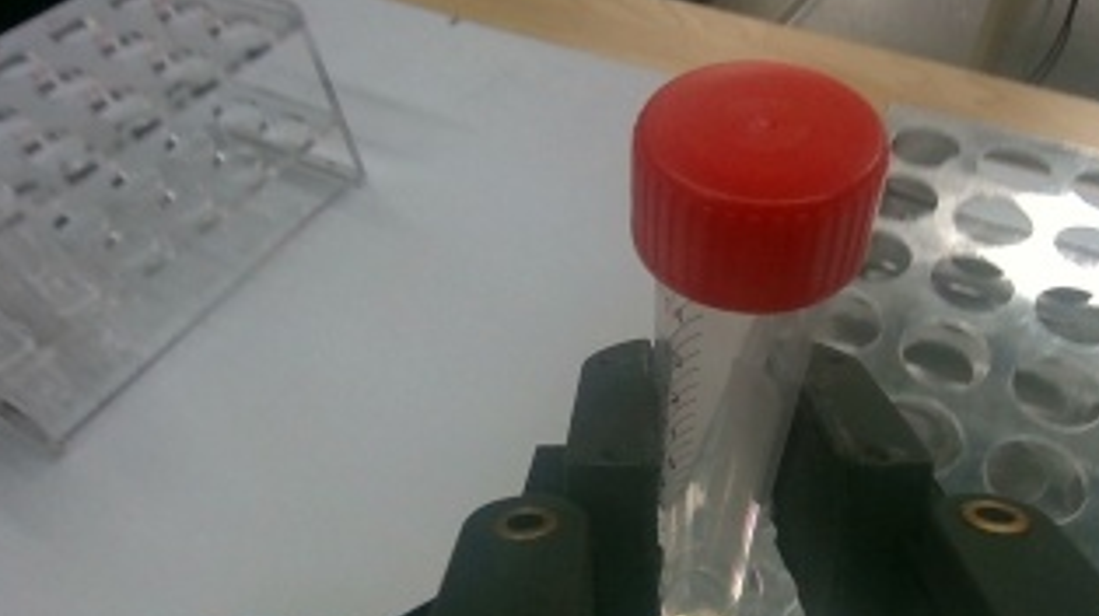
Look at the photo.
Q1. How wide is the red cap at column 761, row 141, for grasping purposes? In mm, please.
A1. About 19 millimeters.

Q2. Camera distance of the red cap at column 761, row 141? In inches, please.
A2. About 2.3 inches.

